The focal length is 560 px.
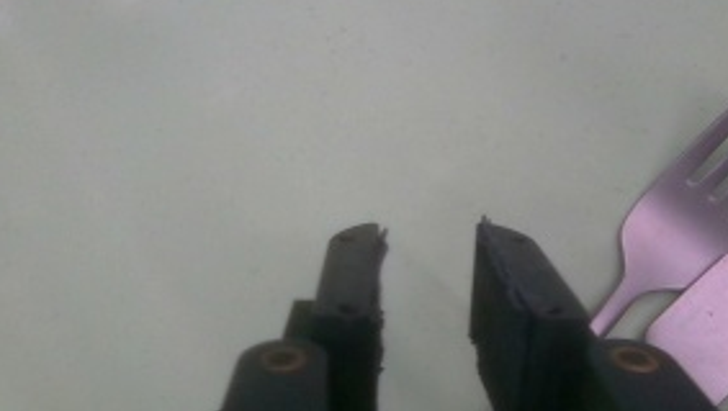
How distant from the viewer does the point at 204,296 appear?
0.503ft

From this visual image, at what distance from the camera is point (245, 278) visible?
0.499ft

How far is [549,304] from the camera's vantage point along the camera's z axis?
76mm

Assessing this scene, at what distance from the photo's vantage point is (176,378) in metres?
0.150

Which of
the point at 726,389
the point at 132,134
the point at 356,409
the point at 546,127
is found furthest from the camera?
the point at 132,134

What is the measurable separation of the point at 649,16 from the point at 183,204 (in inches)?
5.39

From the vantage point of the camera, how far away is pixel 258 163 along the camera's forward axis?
15.8 centimetres

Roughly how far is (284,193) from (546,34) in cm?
8.3

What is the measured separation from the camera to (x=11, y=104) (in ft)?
0.589

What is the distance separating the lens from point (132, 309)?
157 millimetres

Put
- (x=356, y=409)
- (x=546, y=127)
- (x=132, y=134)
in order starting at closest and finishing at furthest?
(x=356, y=409) < (x=546, y=127) < (x=132, y=134)

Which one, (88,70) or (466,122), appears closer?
(466,122)

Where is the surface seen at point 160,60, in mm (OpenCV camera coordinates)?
(-61, -44, 172)

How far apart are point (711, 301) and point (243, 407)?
0.112 metres

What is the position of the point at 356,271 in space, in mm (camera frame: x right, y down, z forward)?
(-1, 11, 89)

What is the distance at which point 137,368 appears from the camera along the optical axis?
0.153 metres

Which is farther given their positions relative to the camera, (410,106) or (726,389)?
(410,106)

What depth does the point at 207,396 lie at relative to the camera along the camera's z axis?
0.483 feet

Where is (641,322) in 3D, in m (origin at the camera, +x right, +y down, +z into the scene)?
(0.066, 0.028, 0.129)

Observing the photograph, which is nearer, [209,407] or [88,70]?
[209,407]

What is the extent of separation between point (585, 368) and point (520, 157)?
0.273ft

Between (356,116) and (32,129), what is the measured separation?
0.336ft

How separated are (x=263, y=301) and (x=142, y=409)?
0.044 m
